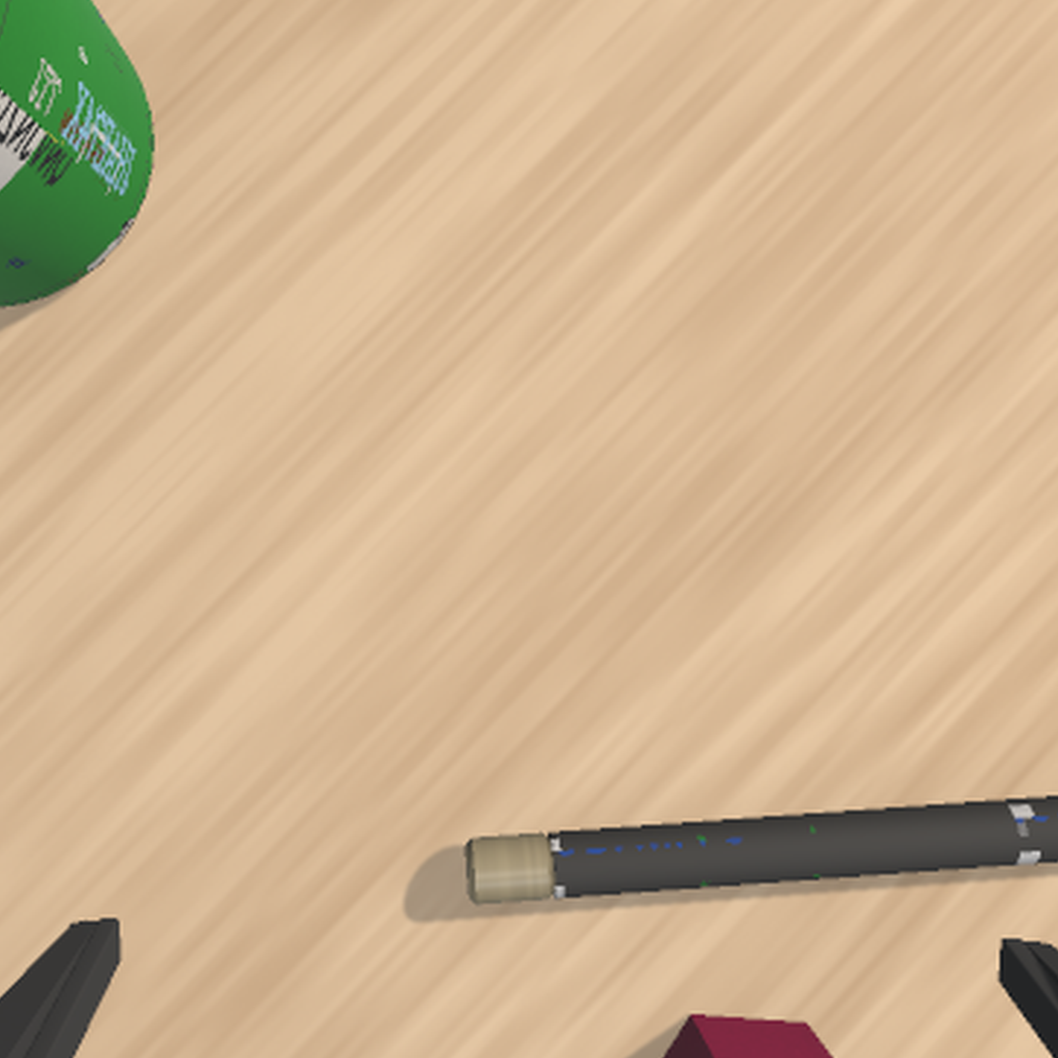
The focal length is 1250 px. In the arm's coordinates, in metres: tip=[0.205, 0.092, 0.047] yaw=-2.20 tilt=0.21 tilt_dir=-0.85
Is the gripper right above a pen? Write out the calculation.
Pen: at (858, 843)
Where the gripper would land: (506, 793)
Error right in the image ≈ 0.053 m
Error up in the image ≈ -0.005 m
Image right, in the arm's axes = (cos(yaw), sin(yaw)) = (cos(-2.20), sin(-2.20)) = (-0.589, -0.808)
Image up, in the arm's axes = (-sin(yaw), cos(yaw)) = (0.808, -0.589)
Move = error right × image right + error up × image up = 0.053 × (-0.589, -0.808) + (-0.005) × (0.808, -0.589) = (-0.035, -0.040) m
Goal = tip + move = (0.205, 0.092) + (-0.035, -0.040) = (0.170, 0.052) m
Distance to move = √((-0.035)² + (-0.040)²) = 0.053 m
Lined up (within 0.02 m)? 0.053 ≥ 0.02, so no
